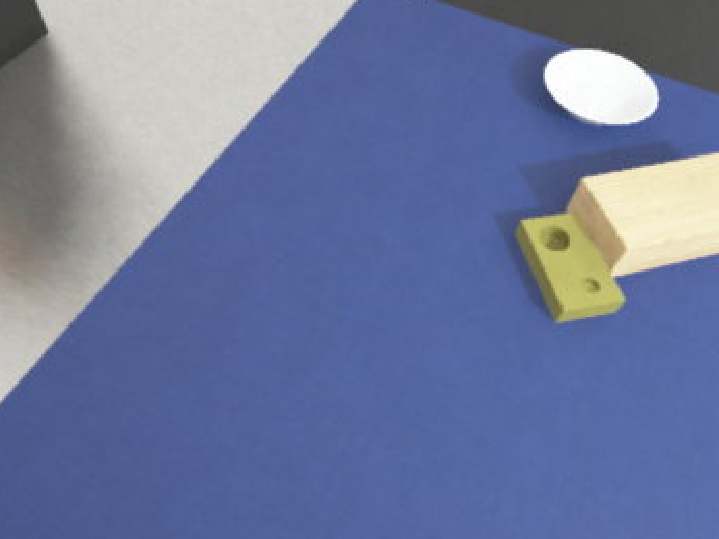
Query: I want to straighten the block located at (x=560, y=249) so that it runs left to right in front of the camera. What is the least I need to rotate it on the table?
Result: 77 deg
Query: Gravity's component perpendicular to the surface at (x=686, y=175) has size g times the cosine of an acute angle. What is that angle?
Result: 0 deg
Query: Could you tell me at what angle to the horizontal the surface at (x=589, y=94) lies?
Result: 0 deg
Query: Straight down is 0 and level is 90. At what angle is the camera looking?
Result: 34 deg
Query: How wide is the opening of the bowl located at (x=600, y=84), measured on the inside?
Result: 11.5 centimeters
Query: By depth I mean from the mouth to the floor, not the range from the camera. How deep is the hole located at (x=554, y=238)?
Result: 1.3 centimeters
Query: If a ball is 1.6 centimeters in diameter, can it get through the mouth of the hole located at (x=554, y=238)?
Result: yep
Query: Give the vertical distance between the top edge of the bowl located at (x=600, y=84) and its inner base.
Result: 2.3 centimeters
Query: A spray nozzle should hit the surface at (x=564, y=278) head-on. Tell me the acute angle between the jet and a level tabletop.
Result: 89 deg
